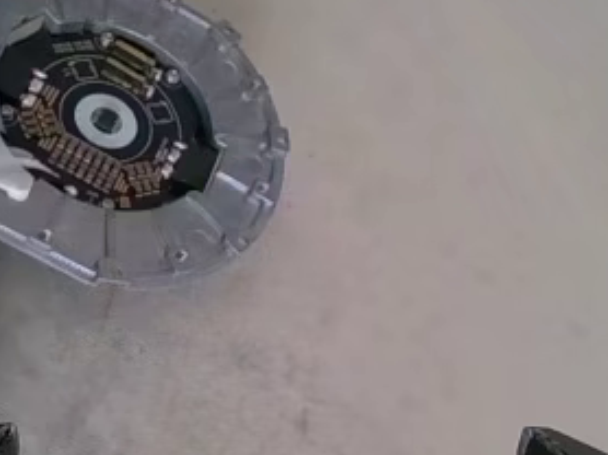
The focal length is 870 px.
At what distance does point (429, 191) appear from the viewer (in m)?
0.30

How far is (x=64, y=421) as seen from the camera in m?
0.19

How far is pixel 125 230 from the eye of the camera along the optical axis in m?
0.19

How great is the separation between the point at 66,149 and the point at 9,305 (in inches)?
1.53

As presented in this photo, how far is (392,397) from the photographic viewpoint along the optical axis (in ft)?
0.80

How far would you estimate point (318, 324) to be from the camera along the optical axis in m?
0.24

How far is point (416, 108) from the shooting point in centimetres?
31.6

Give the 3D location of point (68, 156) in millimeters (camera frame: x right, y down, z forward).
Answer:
(-53, -16, 193)

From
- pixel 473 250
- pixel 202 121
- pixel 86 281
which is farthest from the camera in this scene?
pixel 473 250

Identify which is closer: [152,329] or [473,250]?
[152,329]

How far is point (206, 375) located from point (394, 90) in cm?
14.0

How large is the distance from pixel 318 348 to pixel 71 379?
2.88 inches

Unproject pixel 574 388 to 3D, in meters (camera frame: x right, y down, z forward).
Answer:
(0.083, 0.050, 0.279)

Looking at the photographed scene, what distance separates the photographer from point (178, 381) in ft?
0.69

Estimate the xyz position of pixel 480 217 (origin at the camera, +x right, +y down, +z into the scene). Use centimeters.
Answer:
(5.7, -0.3, 30.1)

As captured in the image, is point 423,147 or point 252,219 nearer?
point 252,219

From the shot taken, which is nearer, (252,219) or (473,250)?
(252,219)

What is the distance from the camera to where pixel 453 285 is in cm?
27.8

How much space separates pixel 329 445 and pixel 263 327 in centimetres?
3.6

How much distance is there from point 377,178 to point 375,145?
1.3 centimetres

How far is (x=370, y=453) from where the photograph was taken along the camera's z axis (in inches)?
9.02

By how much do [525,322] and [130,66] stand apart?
0.491 feet

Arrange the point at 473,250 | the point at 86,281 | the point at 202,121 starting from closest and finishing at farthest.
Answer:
the point at 86,281 < the point at 202,121 < the point at 473,250
